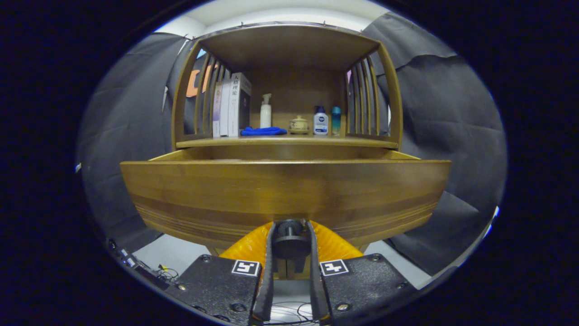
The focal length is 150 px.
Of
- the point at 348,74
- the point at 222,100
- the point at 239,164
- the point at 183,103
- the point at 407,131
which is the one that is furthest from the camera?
the point at 407,131

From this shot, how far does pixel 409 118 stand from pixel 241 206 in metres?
0.96

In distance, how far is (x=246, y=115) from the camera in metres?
0.53

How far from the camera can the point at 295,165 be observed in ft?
0.40

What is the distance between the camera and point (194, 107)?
0.77 m

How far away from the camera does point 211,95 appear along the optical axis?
1.272 feet

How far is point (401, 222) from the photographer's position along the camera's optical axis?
150mm

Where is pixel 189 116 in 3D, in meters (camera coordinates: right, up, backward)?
(-0.748, 0.407, -0.782)

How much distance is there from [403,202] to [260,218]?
0.17 metres

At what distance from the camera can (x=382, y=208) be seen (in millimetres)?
140

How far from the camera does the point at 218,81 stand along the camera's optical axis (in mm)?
384

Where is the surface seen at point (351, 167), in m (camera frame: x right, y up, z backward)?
(0.052, -0.002, -0.124)

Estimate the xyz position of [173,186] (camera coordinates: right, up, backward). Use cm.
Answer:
(-13.3, -2.6, -11.8)

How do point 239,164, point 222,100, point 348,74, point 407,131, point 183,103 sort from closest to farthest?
point 239,164
point 183,103
point 222,100
point 348,74
point 407,131

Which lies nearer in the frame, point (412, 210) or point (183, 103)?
point (412, 210)

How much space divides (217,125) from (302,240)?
0.48m

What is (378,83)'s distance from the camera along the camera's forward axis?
77.6cm

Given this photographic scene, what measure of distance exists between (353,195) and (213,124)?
490 millimetres

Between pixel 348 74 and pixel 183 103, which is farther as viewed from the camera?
pixel 348 74

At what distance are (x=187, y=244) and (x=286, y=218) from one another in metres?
0.64

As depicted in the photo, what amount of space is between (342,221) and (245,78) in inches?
23.27

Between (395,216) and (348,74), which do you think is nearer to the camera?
(395,216)

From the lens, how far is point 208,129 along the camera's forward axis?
0.41 m
